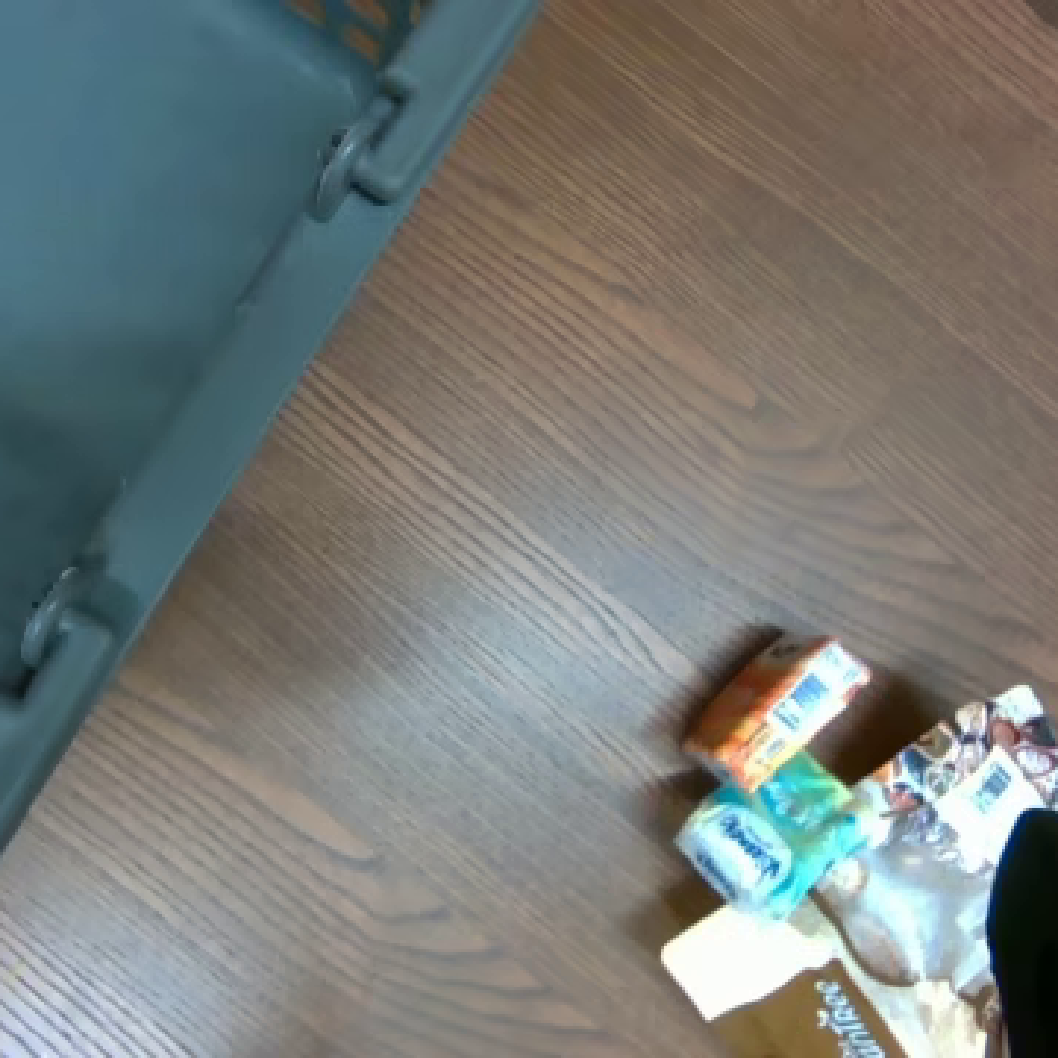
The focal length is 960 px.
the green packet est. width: 5 centimeters.
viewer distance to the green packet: 42 centimeters.
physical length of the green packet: 7 centimeters.
